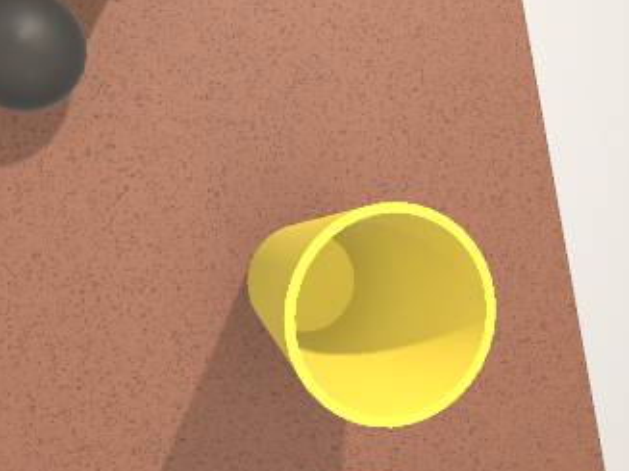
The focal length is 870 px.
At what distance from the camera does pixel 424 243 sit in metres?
0.283

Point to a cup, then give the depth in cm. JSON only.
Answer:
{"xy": [377, 310], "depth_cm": 33.1}

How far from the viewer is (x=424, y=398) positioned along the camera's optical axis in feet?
0.870

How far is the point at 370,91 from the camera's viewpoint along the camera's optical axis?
35.9 centimetres

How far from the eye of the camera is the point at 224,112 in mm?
343

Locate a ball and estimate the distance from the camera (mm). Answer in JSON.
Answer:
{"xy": [20, 49], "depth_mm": 282}

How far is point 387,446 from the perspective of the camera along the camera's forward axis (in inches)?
14.50

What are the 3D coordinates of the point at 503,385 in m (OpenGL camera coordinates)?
(0.083, -0.066, -0.382)

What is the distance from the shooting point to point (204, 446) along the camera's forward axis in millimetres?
347

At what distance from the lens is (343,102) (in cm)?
35.6

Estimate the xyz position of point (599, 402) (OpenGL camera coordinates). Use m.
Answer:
(0.458, -0.269, -1.382)

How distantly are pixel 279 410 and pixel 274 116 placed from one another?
11.9 centimetres

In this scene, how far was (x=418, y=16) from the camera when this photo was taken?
363 millimetres
